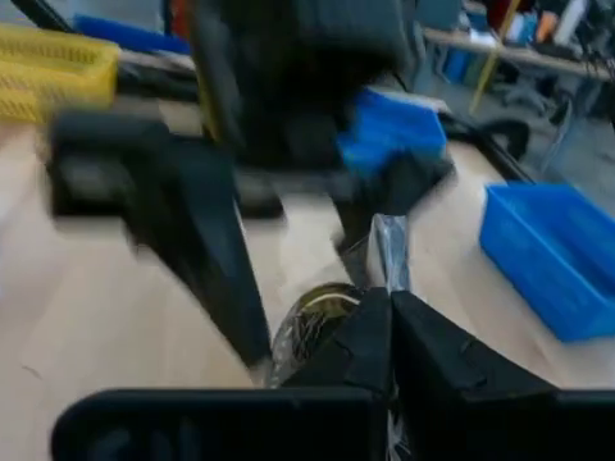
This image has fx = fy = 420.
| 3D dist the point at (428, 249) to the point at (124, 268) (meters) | 0.247 |
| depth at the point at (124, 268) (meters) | 0.294 |
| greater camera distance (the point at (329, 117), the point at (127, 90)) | point at (127, 90) |
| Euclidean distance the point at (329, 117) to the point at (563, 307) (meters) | 0.238 |
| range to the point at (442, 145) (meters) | 0.436 |
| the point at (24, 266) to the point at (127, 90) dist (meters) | 0.307 |
